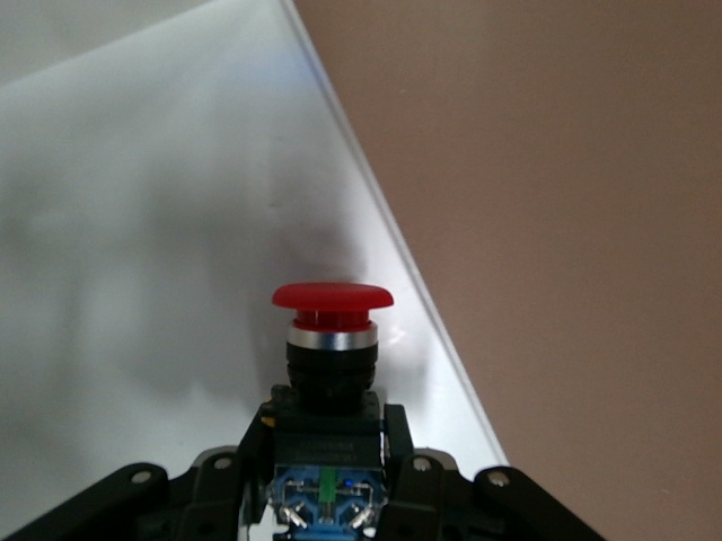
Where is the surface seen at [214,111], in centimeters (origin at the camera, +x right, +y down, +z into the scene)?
(-6.0, -6.5, 17.5)

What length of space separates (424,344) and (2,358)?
0.555ft

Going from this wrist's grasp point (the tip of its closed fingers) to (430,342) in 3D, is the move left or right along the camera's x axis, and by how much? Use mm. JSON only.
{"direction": "right", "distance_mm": 40}

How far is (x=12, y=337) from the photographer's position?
17.1 cm

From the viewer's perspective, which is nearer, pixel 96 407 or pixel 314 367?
pixel 314 367

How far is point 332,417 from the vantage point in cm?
13.5

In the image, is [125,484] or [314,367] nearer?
[125,484]

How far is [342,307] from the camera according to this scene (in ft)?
0.461

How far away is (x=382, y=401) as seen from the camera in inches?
7.30

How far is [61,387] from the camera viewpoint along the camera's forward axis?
0.174 m

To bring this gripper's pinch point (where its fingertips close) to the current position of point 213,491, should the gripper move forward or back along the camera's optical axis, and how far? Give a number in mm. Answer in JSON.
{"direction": "back", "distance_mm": 59}

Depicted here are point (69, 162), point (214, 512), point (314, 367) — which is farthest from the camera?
point (69, 162)

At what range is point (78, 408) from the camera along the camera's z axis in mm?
175

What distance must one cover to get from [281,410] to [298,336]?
2.4 cm

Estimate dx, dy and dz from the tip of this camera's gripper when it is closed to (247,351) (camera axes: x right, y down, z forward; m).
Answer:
(-0.037, -0.027, 0.016)

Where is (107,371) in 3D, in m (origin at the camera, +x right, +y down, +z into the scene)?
(-0.104, 0.040, 0.175)

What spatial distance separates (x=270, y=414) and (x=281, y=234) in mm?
73

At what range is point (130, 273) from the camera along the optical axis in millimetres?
175

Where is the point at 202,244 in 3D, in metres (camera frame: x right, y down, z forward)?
(-0.065, -0.011, 0.177)

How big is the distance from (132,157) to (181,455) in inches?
4.83

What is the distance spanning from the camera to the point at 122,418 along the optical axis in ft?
0.579

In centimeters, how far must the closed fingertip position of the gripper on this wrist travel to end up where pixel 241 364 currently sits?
4.8

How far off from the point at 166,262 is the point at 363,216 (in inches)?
3.24

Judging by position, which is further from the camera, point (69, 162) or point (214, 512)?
point (69, 162)

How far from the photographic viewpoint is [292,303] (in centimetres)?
14.2

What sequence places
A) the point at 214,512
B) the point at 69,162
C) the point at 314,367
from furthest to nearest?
the point at 69,162
the point at 314,367
the point at 214,512
